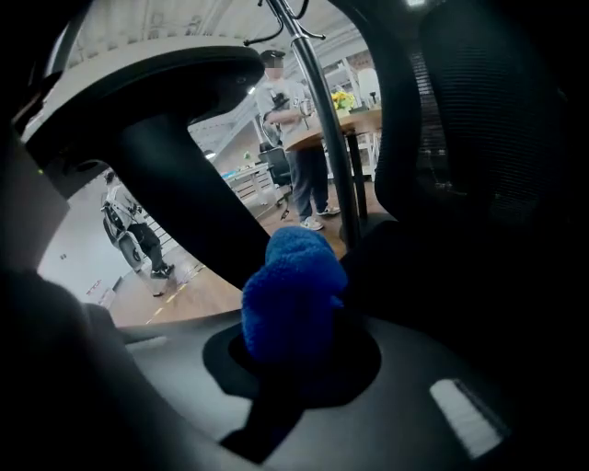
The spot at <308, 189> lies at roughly 113.5cm from the camera.
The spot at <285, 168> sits 212.2cm from the camera.
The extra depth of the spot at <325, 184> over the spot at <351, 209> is 84.3cm.
